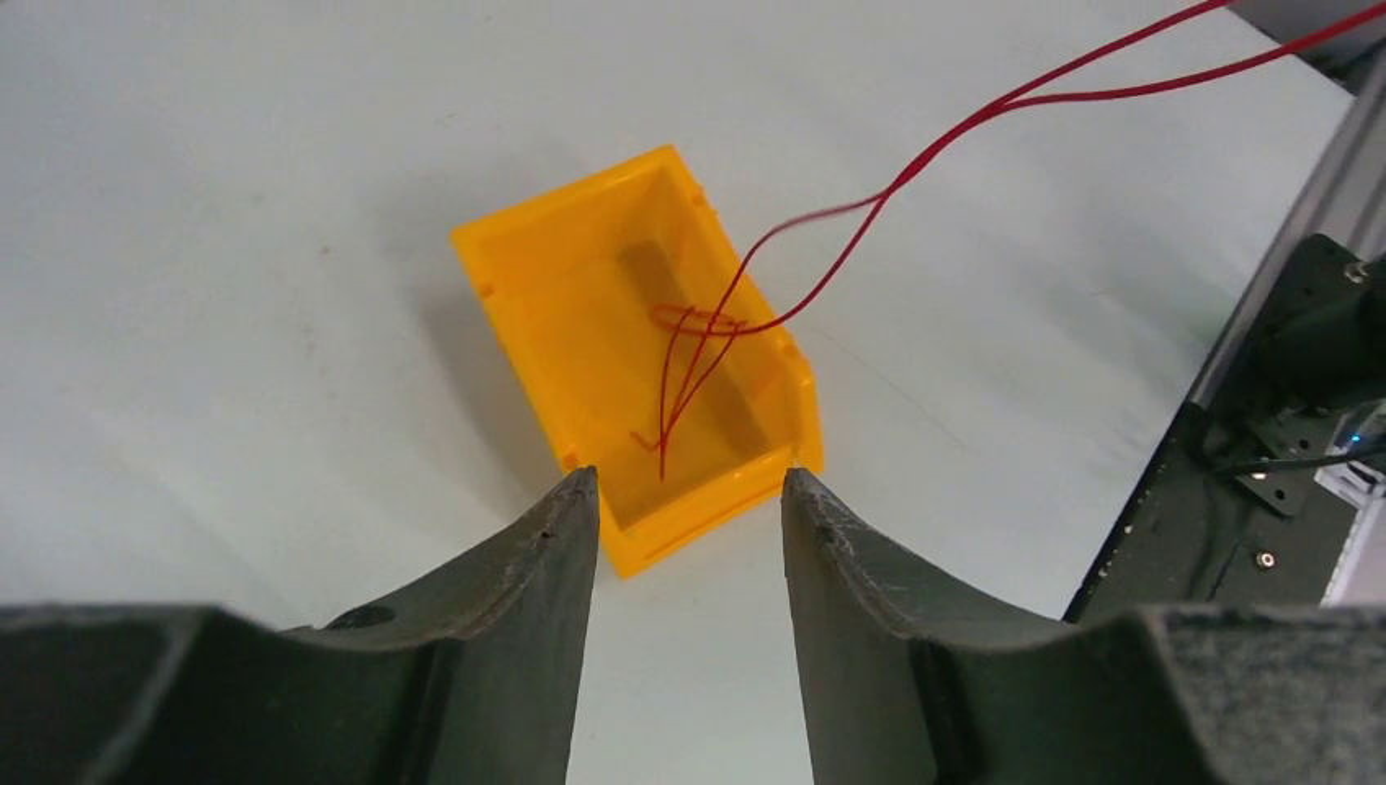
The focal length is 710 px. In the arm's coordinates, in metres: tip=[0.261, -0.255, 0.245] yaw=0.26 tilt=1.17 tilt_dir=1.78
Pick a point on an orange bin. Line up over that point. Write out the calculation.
Orange bin: at (613, 246)
Where the gripper would land: (648, 551)
Gap right in the image ≈ -0.022 m
Gap up in the image ≈ 0.171 m
Image right, in the arm's axes = (cos(yaw), sin(yaw)) = (cos(0.26), sin(0.26)) = (0.966, 0.257)
Image up, in the arm's axes = (-sin(yaw), cos(yaw)) = (-0.257, 0.966)
Move = gap right × image right + gap up × image up = -0.022 × (0.966, 0.257) + 0.171 × (-0.257, 0.966) = (-0.065, 0.160) m
Goal = tip + move = (0.261, -0.255) + (-0.065, 0.160) = (0.196, -0.095) m
Distance to move = √((-0.065)² + 0.160²) = 0.173 m
Lined up before moving (within 0.02 m)? 0.173 ≥ 0.02, so no
